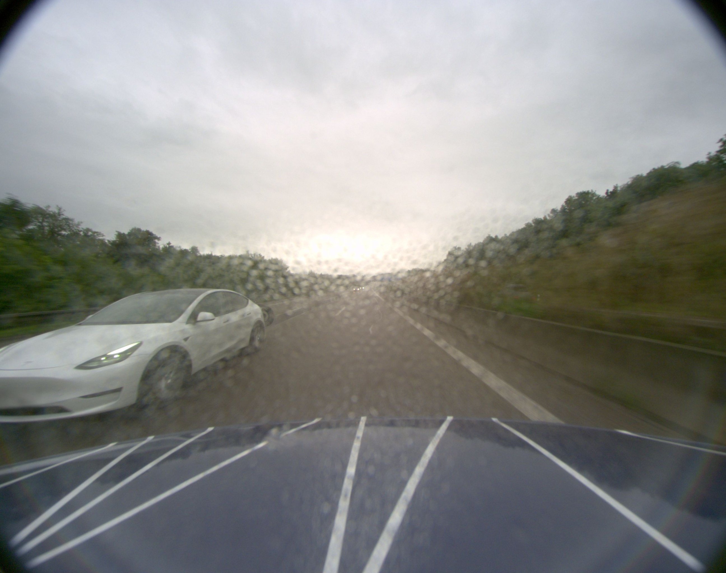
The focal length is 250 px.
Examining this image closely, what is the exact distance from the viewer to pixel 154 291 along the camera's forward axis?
1925 cm

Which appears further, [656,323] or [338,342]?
[338,342]

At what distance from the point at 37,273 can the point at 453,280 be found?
2028 cm

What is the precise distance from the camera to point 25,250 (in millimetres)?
13182

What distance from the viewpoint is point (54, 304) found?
42.7 feet

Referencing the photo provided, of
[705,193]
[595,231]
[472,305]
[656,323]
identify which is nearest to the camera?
[656,323]

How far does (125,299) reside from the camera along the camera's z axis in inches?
647

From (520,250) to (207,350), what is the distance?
8232 cm

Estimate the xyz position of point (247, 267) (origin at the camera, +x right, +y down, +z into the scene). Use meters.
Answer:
(-17.22, -3.27, 37.55)

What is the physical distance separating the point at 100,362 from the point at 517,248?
78578 mm

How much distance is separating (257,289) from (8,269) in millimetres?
26272

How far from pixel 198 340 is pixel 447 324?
8.04 metres

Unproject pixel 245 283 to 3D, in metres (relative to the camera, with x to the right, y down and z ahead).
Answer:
(-16.79, -0.82, 36.06)

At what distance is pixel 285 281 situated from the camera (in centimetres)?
5109

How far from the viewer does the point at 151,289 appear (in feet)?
63.2

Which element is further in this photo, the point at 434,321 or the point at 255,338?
the point at 434,321

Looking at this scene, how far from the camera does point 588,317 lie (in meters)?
4.73

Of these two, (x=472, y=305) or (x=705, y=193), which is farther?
(x=705, y=193)

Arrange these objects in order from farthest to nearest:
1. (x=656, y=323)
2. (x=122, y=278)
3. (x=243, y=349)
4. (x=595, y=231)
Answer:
(x=595, y=231), (x=122, y=278), (x=243, y=349), (x=656, y=323)

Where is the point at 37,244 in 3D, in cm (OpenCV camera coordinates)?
(-1722, -236, 1343)

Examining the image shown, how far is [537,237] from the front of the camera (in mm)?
59798

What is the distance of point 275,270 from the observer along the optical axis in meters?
46.9

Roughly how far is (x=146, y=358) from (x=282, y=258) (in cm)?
4977
